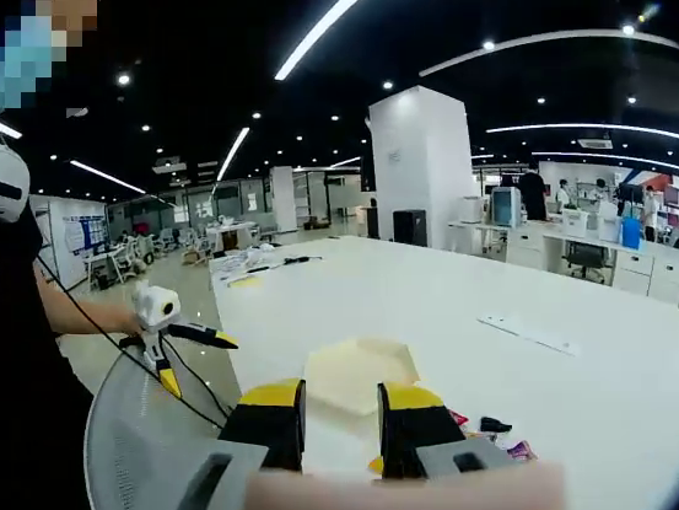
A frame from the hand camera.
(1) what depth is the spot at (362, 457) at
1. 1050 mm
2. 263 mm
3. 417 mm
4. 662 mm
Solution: 2
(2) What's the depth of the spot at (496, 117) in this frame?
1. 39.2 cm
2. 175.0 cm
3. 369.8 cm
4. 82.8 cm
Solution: 3
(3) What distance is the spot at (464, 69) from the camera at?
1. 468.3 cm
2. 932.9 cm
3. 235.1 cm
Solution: 3
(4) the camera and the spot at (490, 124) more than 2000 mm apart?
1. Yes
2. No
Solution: 1
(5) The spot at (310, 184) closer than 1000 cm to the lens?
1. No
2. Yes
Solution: 2
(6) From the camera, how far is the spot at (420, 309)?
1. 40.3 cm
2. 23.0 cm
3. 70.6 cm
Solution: 3
